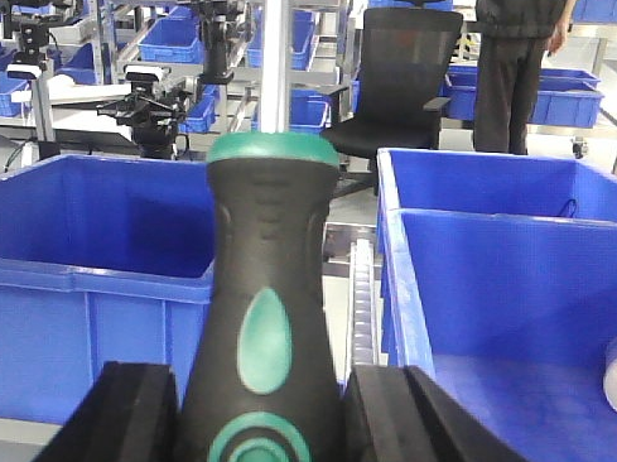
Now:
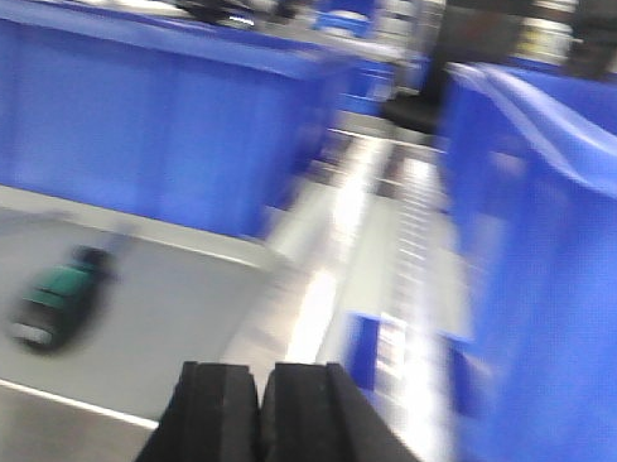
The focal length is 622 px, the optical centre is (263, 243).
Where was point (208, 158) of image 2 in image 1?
hidden
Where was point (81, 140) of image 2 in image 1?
[15, 363]
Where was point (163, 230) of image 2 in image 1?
hidden
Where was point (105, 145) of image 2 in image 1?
[39, 365]
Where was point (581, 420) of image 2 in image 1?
out of view
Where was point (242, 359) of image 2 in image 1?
out of view
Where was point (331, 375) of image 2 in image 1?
on the gripper
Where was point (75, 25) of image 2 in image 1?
out of view
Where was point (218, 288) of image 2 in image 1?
out of view
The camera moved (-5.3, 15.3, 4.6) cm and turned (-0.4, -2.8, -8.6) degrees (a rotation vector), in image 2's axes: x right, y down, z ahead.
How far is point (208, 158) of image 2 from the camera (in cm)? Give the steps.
In image 1: hidden, so can't triangulate
Estimated depth ≈ 48.9 cm
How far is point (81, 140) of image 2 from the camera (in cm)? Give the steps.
In image 1: (15, 363)
Lens distortion: small
With the camera's turn undone = (15, 363) rotated by (0.4, 2.8, 8.6) degrees = (35, 321)
Shift in y = 321 − 140 = 181 px
Pixels from centre = 321 − 243 = 78 px
Depth = (focal length × move down − pixels from centre × move ahead) ÷ shift = (622 × 15.3 − 78 × 4.6) ÷ 181 = (9516.6 − 358.8) ÷ 181 = 9157.8 ÷ 181 = 50.6 cm
